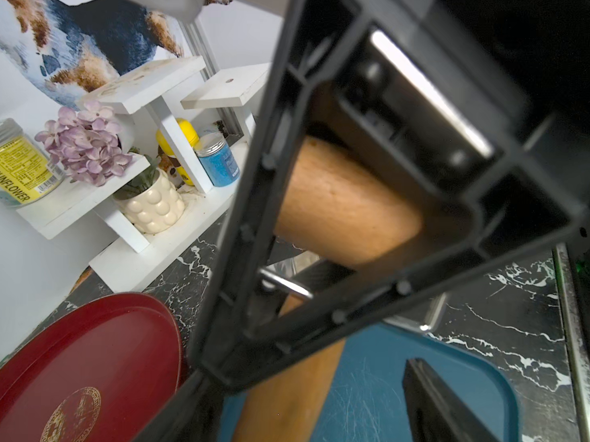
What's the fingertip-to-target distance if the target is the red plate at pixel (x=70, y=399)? 43.1 cm
